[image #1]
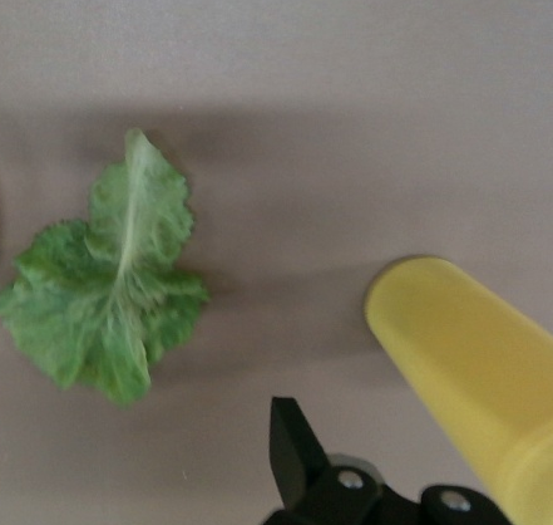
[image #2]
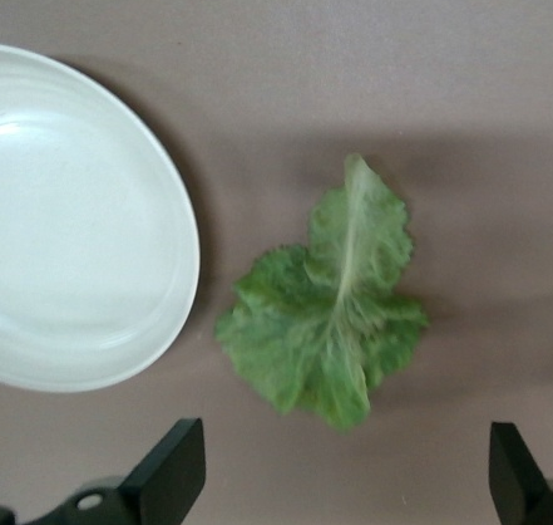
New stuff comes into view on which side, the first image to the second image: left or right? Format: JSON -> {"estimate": "left"}
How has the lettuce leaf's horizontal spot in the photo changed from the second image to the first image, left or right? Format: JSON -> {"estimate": "left"}
